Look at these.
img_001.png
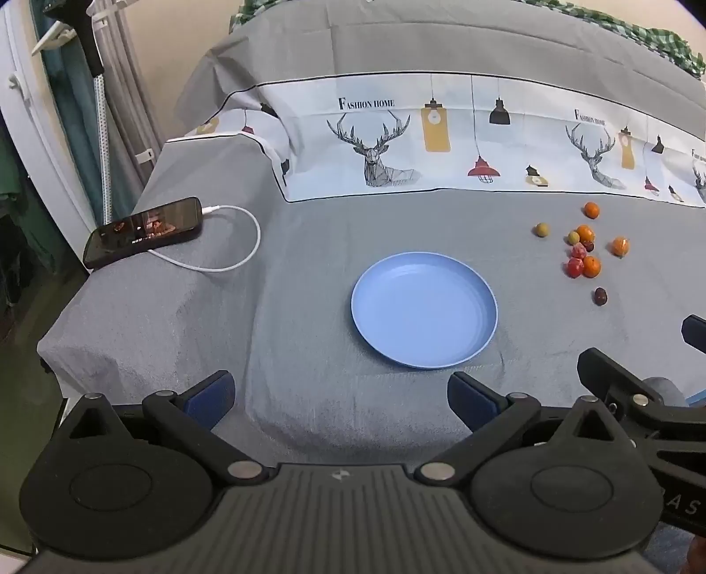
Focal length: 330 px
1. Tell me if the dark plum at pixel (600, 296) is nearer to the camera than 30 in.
Yes.
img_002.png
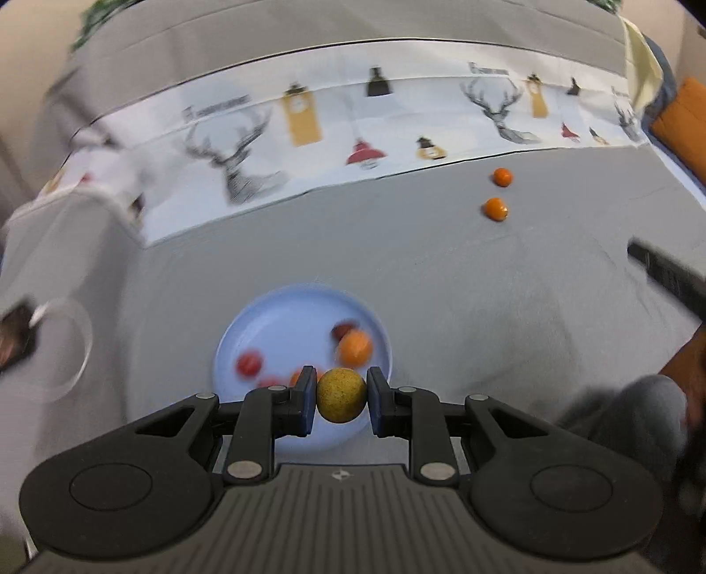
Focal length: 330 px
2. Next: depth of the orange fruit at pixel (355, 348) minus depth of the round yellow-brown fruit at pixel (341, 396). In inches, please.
8.5 in.
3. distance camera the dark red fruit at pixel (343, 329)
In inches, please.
14.9 in.
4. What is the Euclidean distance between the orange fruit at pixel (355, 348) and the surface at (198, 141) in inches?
19.5 in.
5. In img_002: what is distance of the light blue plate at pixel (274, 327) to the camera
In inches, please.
15.6 in.
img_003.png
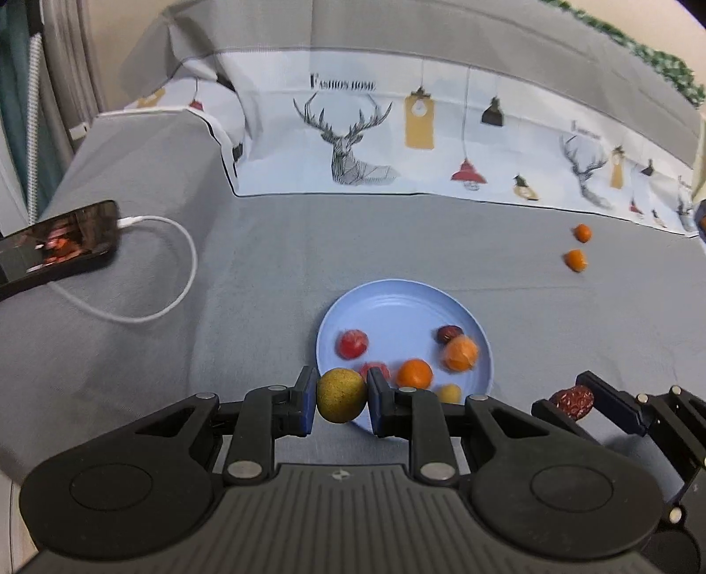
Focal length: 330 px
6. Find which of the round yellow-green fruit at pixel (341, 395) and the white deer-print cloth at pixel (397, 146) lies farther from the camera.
The white deer-print cloth.
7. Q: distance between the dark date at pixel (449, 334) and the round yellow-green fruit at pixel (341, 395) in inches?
10.6 in.
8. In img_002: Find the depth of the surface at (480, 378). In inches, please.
13.6 in.
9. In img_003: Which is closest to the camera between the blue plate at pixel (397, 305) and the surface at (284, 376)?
The surface at (284, 376).
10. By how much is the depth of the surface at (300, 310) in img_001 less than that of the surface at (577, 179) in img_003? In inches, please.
6.7 in.
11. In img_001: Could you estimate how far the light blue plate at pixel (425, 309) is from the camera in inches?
17.6 in.
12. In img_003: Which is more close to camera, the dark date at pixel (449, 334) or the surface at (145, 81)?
The dark date at pixel (449, 334).
